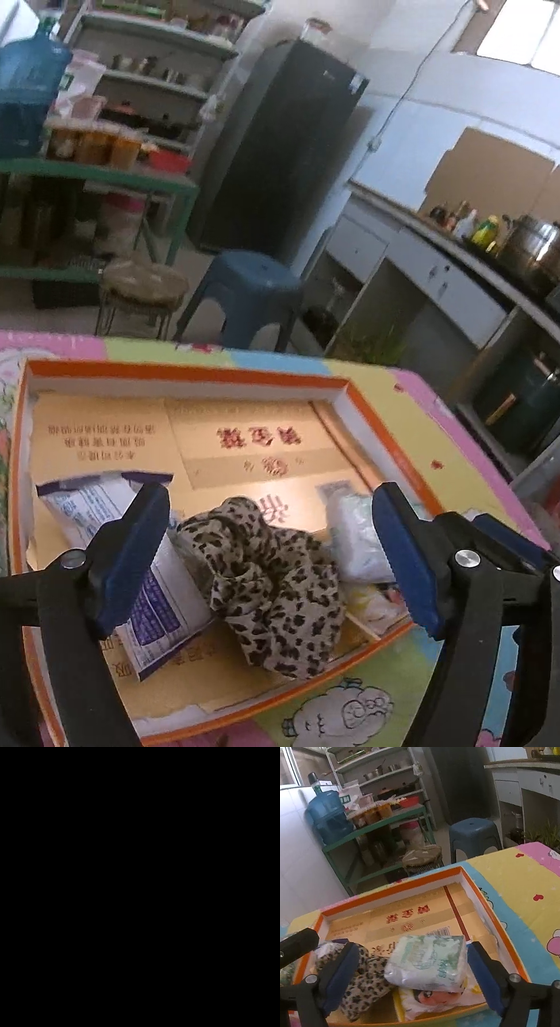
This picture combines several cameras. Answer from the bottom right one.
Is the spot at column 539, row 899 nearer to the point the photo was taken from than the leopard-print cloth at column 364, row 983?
no
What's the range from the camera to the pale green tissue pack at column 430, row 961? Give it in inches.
5.6 inches
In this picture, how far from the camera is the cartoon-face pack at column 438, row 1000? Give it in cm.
13.4 centimeters
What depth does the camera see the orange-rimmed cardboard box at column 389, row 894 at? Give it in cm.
31.0 centimeters
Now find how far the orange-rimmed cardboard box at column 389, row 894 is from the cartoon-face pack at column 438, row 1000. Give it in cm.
21.3 centimeters
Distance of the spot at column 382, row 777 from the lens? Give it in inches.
70.6 inches
